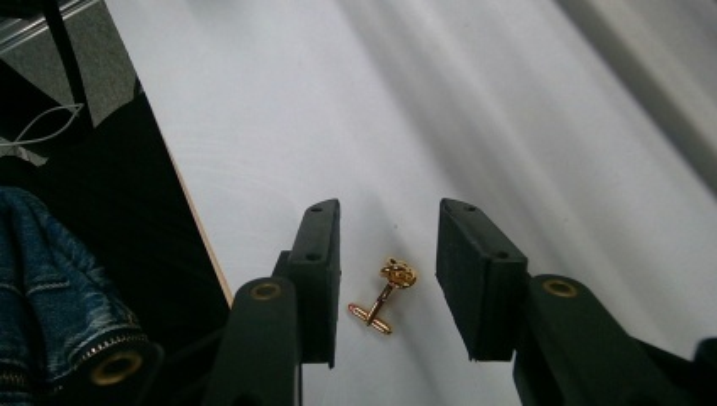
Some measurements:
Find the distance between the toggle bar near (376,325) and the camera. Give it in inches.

5.1 inches

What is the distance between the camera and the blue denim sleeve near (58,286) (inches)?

7.6 inches

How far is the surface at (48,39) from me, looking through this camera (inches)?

39.5 inches

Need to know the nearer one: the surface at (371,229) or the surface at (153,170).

the surface at (371,229)

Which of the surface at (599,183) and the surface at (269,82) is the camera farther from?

the surface at (269,82)

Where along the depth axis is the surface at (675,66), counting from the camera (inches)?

5.3 inches

